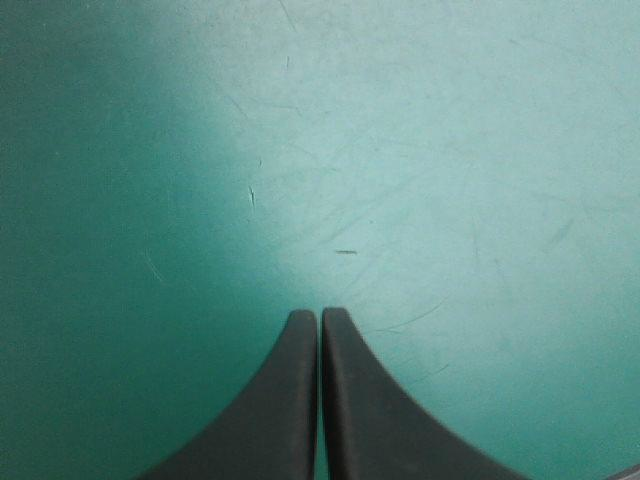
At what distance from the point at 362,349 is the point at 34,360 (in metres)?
0.17

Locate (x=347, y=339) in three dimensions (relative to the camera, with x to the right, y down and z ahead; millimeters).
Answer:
(6, 25, 99)

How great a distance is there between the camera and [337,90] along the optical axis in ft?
0.76

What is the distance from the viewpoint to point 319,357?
105 millimetres

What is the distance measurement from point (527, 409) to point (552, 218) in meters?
0.08

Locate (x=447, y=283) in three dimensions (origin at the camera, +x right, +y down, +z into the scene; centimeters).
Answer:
(5.8, 3.0, 21.8)

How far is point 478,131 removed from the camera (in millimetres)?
231

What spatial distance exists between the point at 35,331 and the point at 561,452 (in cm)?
22.4

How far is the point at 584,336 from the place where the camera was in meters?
0.22

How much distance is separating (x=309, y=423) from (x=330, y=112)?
0.17m

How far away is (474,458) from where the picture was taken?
0.202 feet

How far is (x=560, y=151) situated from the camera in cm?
23.1

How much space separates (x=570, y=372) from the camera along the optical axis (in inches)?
8.43

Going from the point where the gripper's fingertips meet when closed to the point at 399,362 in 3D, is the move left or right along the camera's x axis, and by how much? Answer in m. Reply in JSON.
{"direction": "right", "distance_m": 0.034}

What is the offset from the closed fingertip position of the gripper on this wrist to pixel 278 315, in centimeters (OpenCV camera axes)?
(-1.8, 1.2, 9.2)

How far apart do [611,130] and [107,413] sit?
0.836ft

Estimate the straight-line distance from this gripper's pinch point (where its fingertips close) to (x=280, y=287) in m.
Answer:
0.10

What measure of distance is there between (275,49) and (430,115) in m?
0.08

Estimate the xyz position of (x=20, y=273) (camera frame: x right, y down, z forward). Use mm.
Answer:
(-124, 25, 210)

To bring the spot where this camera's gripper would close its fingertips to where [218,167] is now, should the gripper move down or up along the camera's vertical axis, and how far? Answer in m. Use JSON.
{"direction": "up", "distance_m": 0.053}

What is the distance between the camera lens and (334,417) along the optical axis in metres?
0.08

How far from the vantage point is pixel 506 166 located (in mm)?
228
